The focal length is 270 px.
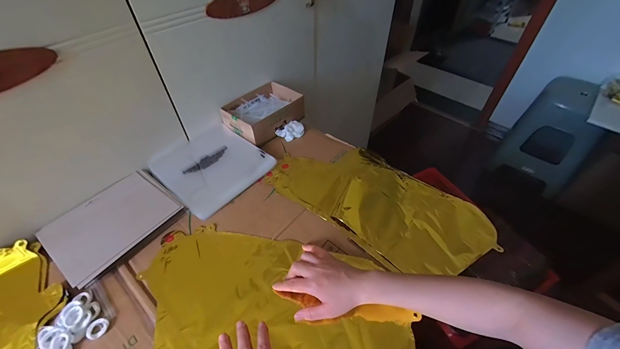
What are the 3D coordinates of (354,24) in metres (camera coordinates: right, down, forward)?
(0.178, -0.602, 1.082)

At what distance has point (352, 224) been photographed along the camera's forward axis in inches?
20.03

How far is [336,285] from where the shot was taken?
390mm

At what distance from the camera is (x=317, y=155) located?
25.68 inches

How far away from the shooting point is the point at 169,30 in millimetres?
623

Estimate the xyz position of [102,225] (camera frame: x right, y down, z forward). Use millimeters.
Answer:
(-429, 105, 558)

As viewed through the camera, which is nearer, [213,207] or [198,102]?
[213,207]

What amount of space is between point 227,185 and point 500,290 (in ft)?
1.646

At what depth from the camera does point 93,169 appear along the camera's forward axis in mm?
583

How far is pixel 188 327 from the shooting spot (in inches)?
15.38

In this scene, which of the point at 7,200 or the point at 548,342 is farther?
the point at 7,200

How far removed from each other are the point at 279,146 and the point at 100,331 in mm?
469

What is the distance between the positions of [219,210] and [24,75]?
35.2 centimetres

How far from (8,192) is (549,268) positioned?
4.067 feet

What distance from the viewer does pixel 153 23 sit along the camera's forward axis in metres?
0.603

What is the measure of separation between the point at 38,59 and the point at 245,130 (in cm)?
35.6

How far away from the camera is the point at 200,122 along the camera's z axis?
69.0cm

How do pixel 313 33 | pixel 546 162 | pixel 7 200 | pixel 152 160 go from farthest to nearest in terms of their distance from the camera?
1. pixel 546 162
2. pixel 313 33
3. pixel 152 160
4. pixel 7 200

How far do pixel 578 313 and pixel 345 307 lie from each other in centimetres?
26.3

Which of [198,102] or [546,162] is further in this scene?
[546,162]

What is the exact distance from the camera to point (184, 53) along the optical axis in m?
0.648

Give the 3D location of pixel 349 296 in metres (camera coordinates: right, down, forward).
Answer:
(0.056, 0.174, 0.384)

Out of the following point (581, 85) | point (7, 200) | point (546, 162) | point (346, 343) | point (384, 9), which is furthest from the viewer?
point (581, 85)
